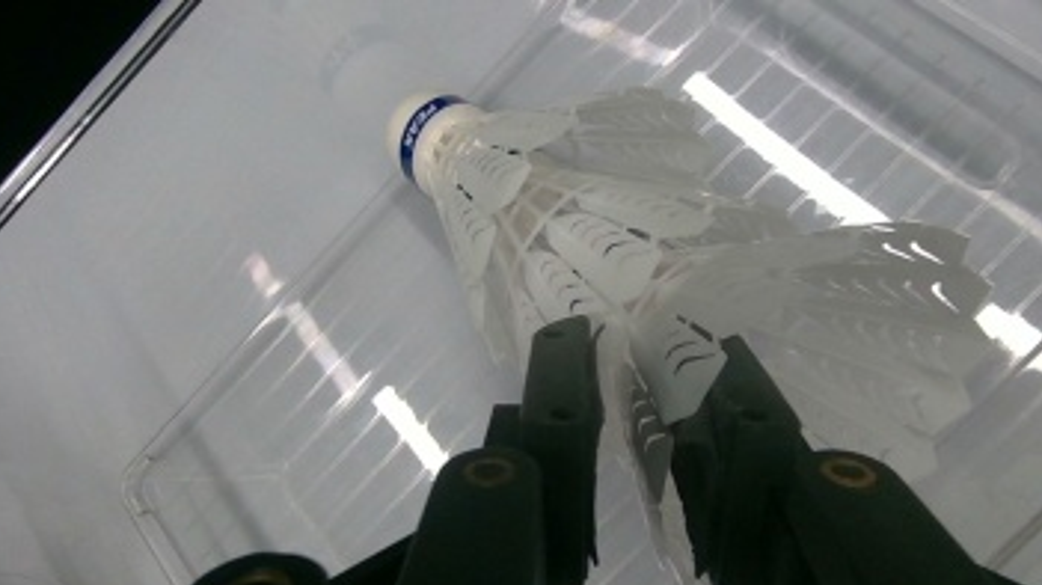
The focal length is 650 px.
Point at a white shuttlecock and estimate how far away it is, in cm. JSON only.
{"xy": [592, 230], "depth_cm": 11.9}
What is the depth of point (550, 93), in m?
0.180
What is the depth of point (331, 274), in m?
0.189
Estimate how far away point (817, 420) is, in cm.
12.6
